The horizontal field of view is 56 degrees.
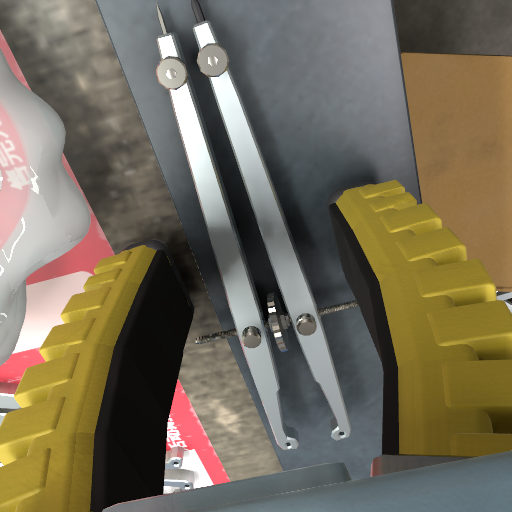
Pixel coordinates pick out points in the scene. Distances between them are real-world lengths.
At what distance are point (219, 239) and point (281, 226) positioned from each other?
0.018m

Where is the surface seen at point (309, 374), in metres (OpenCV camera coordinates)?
(0.020, 0.044, 0.177)

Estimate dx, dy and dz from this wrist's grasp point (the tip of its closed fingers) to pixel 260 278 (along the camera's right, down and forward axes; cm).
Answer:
(0.1, 0.5, 1.5)

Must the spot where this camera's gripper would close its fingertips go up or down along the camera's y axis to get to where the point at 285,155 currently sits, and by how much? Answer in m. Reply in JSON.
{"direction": "up", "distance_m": 0.031}

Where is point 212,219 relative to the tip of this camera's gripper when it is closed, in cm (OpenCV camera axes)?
(-1.2, -1.3, -0.6)

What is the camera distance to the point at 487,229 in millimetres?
304

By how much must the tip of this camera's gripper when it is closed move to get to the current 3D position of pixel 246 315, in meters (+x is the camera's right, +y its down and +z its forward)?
(-0.003, 0.016, 0.008)

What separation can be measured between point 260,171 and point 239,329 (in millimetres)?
52

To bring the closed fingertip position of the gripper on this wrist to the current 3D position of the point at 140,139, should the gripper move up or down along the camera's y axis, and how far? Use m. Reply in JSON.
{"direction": "up", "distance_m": 0.035}

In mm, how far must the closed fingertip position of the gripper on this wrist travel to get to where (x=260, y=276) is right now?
15

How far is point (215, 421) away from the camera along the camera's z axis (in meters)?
0.194

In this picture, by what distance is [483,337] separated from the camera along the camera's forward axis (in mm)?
73

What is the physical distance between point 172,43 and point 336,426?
134 millimetres

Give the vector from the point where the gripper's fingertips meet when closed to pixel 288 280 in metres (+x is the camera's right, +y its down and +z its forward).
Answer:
(0.009, 0.005, 0.002)

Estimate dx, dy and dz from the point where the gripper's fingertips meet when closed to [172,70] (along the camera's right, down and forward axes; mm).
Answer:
(-20, -46, -28)

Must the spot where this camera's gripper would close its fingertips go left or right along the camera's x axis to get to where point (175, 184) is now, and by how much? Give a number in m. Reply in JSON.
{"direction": "left", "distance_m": 0.024}

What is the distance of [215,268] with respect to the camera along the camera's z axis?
153 millimetres

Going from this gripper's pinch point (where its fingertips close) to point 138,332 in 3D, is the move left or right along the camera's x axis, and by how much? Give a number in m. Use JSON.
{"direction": "left", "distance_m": 0.027}

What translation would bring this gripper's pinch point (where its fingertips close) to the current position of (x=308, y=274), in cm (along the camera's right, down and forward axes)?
(1.7, 0.4, 1.4)

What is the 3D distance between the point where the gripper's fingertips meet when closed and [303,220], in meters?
0.020
